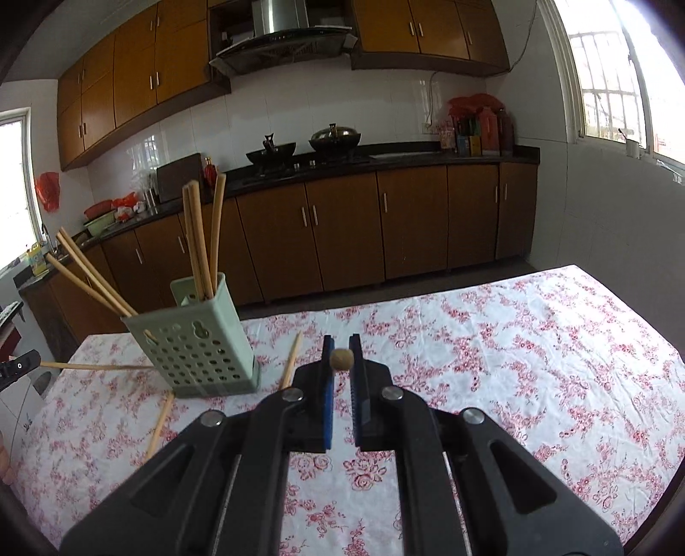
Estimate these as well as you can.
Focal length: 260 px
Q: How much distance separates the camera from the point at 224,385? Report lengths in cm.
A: The range from the camera to the point at 224,385 is 27.9 cm.
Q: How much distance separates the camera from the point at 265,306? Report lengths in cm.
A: The range from the camera to the point at 265,306 is 160.7 cm.
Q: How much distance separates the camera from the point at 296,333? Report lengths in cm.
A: The range from the camera to the point at 296,333 is 38.2 cm.
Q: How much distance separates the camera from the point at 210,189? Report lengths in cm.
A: The range from the camera to the point at 210,189 is 148.9 cm.
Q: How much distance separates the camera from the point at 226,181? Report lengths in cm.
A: The range from the camera to the point at 226,181 is 165.1 cm.
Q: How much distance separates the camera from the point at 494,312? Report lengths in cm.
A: The range from the camera to the point at 494,312 is 36.2 cm.
